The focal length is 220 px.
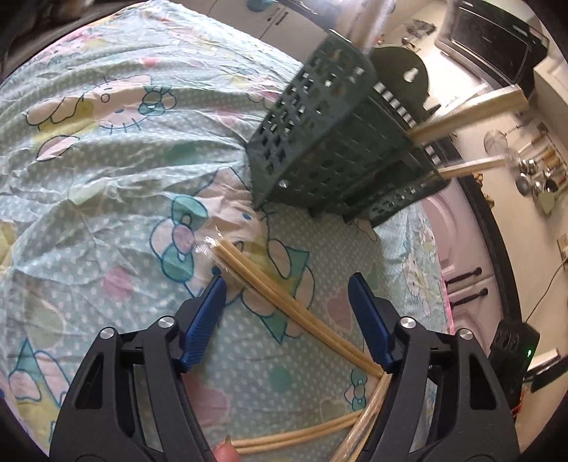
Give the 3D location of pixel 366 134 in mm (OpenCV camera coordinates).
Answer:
(48, -53, 112)

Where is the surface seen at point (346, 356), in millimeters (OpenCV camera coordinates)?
(48, 99, 142)

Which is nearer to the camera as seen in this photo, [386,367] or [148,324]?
[386,367]

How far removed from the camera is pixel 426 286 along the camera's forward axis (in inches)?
11.82

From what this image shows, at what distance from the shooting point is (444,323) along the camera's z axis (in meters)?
0.304

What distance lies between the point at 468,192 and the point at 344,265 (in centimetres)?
52.2

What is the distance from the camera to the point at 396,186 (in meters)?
0.176

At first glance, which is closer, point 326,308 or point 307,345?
point 307,345

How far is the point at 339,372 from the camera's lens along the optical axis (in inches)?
5.23

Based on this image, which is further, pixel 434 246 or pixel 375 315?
pixel 434 246

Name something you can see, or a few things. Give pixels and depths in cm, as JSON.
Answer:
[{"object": "dark green slotted utensil holder", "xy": [341, 142], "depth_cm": 11.5}]

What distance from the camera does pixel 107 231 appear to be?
8.6cm

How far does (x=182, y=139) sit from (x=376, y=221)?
226 mm

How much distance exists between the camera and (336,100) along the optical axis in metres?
0.099

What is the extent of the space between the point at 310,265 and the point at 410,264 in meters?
0.211

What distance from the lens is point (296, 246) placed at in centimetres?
16.3

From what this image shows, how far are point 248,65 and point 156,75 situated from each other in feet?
0.542

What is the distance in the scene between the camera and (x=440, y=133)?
0.333ft
